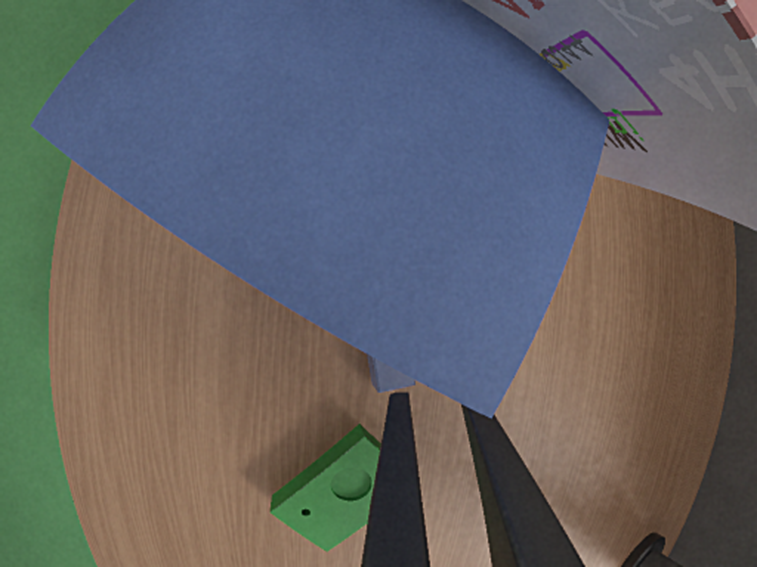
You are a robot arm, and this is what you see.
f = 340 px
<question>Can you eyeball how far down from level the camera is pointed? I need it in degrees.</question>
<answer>78 degrees</answer>
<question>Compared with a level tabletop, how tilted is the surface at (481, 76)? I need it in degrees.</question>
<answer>0 degrees</answer>
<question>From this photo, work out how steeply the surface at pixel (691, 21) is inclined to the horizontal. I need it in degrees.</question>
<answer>59 degrees</answer>
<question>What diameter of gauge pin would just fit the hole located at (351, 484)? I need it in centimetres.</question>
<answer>2cm</answer>
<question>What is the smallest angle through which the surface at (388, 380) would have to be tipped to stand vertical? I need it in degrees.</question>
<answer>89 degrees</answer>
